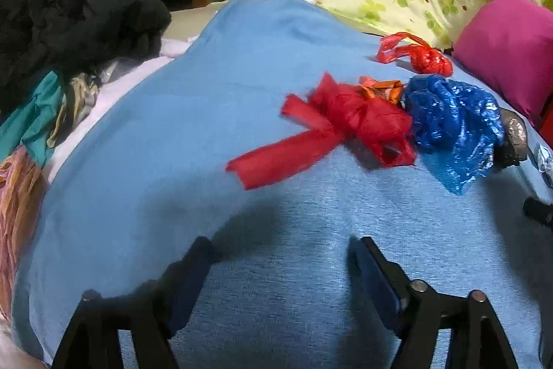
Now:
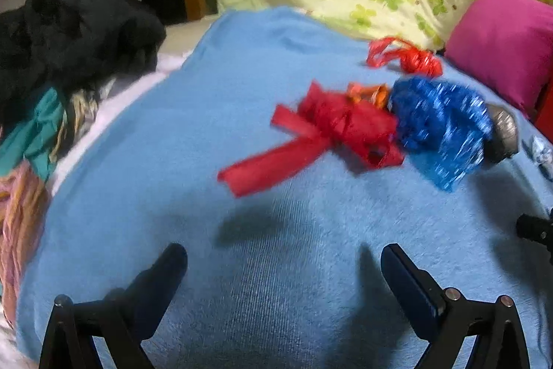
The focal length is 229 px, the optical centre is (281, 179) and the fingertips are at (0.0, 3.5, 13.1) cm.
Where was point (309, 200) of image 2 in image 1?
[322, 196]
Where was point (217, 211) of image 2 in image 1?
[223, 204]
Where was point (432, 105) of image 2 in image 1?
[448, 106]
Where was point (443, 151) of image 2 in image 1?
[456, 153]
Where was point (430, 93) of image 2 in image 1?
[446, 93]
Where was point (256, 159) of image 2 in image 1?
[266, 150]
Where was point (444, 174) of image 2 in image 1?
[455, 176]
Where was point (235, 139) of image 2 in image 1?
[243, 129]
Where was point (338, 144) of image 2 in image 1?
[351, 139]
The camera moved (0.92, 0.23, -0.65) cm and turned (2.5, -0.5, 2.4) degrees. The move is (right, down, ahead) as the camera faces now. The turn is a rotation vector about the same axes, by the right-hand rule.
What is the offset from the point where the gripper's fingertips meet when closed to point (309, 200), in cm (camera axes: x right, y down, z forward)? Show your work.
Same point in image 1: (322, 196)
Lens distortion: small
Without the rotation = (322, 196) rotated by (-2.5, 0.5, -2.4) degrees = (325, 204)
Disparity in x = 325 - 309 = 16 px
Pixels from centre = 325 - 281 = 44 px
Depth = (focal length * move right - pixels from centre * move ahead) / disparity = (229 * 0.92 - 44 * (-0.65)) / 16 = (210.68 - (-28.6)) / 16 = 239.28 / 16 = 15.0 cm
Right of the camera = (x - centre x) * depth / focal length = (309 - 281) * 15.0 / 229 = 1.8 cm
Down from the camera = (y - centre y) * depth / focal length = (200 - 179) * 15.0 / 229 = 1.4 cm
From the fingertips = (right, down, depth) - fingertips = (1.8, 1.4, 15.0) - (0.0, 3.5, 13.1) = (1.8, -2.1, 1.9) cm
Would closing now pinch that exact spot? no
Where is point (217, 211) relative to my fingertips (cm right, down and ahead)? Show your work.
Same point in image 1: (223, 204)
Lens distortion: too large to triangulate
Depth by eye ≈ 14.8 cm
Right of the camera ≈ -4.3 cm
Down from the camera ≈ 2.2 cm
From the fingertips = (right, down, depth) - fingertips = (-4.3, 2.2, 14.8) - (0.0, 3.5, 13.1) = (-4.3, -1.3, 1.7) cm
Would closing now pinch that exact spot? no
